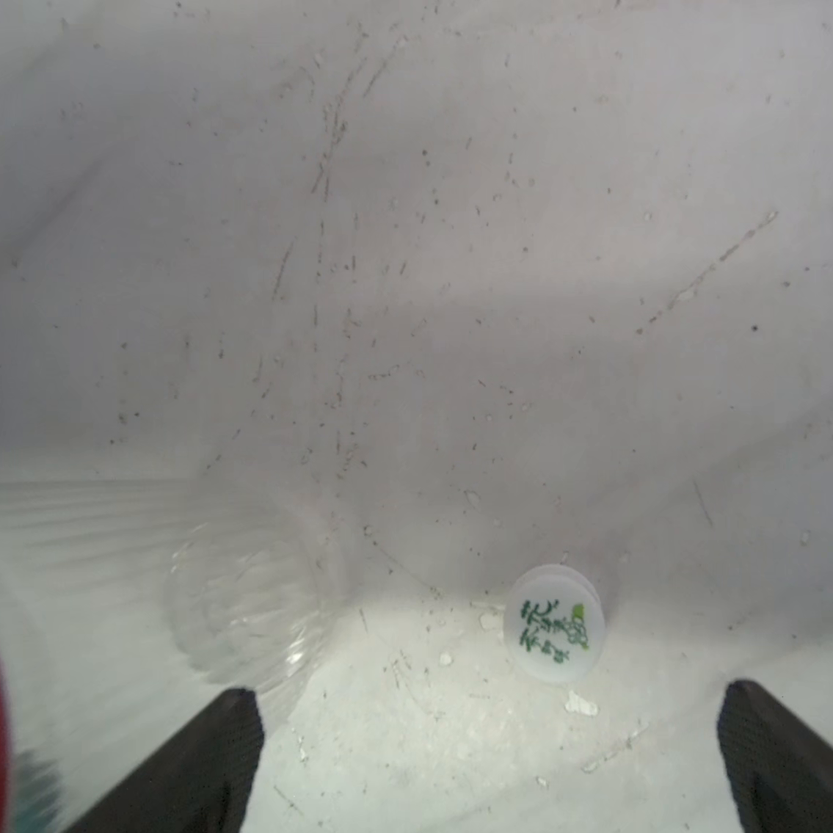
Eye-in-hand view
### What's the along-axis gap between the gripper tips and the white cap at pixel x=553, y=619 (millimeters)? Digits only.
44

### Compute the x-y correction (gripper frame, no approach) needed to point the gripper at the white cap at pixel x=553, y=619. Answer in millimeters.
19 right, 23 down

